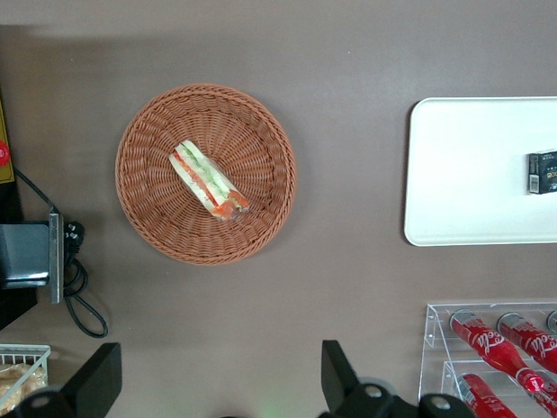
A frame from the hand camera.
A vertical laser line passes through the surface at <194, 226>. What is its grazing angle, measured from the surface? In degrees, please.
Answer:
81°
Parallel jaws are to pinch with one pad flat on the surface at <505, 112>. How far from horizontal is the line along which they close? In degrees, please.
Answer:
90°
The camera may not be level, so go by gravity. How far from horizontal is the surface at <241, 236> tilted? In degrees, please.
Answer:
43°
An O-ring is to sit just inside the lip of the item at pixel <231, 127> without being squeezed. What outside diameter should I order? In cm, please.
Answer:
28 cm
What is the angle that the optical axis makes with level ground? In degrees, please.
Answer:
78°
